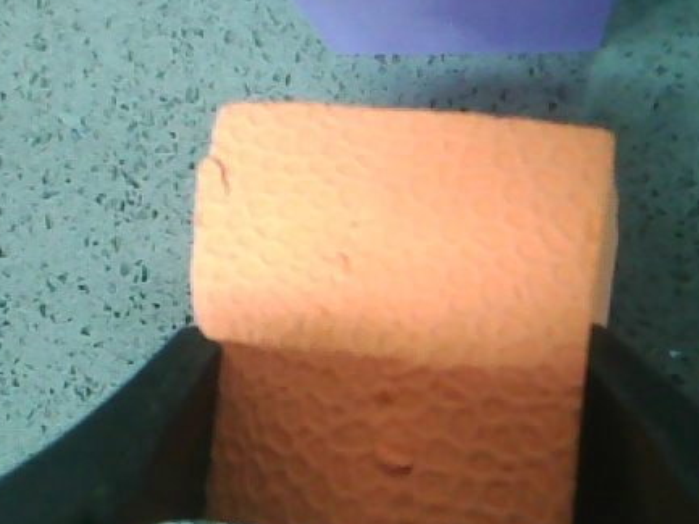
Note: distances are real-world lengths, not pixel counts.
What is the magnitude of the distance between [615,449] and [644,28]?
11.1 centimetres

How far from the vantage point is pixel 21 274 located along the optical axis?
0.201 metres

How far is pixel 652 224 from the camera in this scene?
167 millimetres

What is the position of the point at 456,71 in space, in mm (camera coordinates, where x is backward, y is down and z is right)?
(-177, -44, 24)

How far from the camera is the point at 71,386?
7.75 inches

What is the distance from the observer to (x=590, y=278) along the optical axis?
0.323ft

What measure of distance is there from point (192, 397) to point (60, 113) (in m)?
0.128

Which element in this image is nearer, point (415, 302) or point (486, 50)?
point (415, 302)

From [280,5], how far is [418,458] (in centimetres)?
12.5

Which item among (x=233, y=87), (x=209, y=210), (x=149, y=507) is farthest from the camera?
(x=233, y=87)

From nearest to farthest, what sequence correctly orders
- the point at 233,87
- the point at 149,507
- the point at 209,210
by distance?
the point at 149,507 < the point at 209,210 < the point at 233,87

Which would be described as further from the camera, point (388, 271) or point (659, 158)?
point (659, 158)

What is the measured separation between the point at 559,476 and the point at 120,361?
0.126 metres

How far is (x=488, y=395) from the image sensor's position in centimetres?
9.9

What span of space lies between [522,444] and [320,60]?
115 millimetres

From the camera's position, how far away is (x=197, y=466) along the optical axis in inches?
3.96

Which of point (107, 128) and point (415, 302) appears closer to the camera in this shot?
point (415, 302)

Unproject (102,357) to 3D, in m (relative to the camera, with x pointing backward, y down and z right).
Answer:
(-0.195, 0.022, -0.059)

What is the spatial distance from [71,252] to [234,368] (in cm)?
10.8

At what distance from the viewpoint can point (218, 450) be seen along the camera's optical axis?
10.5cm

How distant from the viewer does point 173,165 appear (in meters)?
0.193

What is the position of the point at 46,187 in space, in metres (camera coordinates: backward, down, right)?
(-0.200, -0.019, -0.075)

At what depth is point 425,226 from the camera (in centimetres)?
10.2
